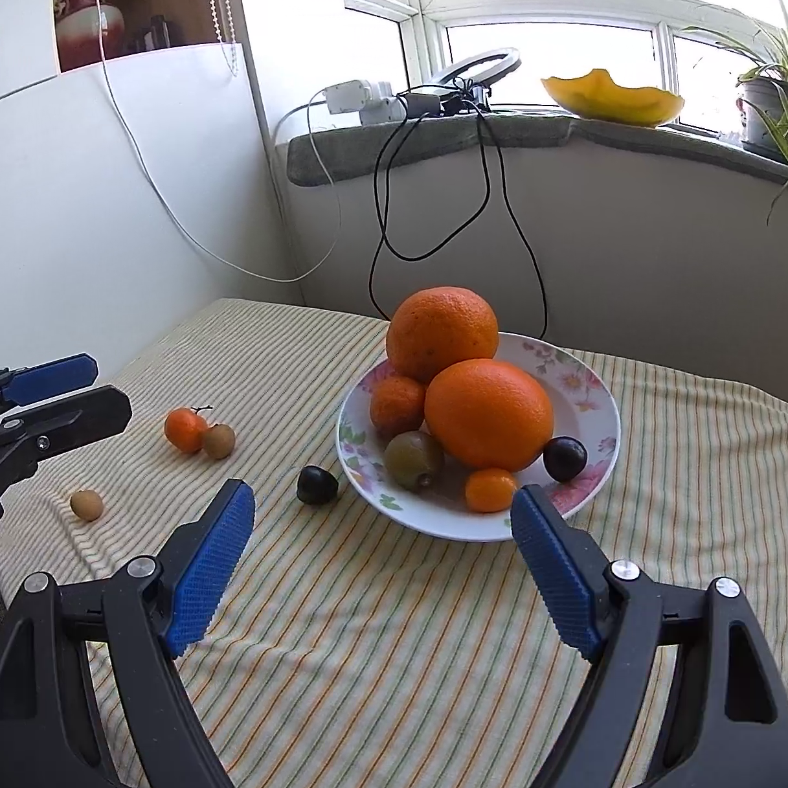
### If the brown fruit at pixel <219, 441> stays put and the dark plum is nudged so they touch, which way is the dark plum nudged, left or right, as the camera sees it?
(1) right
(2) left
(2)

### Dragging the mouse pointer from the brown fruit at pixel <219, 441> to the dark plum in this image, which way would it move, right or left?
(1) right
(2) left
(1)

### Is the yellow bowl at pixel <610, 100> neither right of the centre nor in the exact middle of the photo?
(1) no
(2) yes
(1)

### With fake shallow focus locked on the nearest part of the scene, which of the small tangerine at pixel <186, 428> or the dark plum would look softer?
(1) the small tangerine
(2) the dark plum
(1)

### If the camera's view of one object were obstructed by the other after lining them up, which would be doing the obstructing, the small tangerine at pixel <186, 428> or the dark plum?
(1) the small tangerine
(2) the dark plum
(2)

